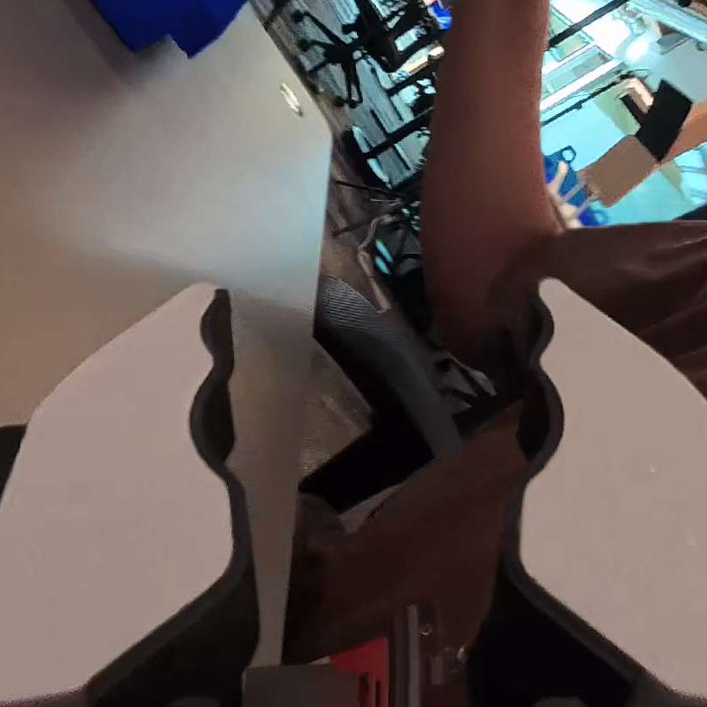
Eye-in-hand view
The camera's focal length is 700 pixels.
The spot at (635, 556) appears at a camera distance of 0.072 m.
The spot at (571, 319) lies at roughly 0.110 m from the camera.
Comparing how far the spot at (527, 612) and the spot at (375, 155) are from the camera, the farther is the spot at (375, 155).
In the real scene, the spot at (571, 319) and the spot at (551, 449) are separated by 0.031 m, point to point.
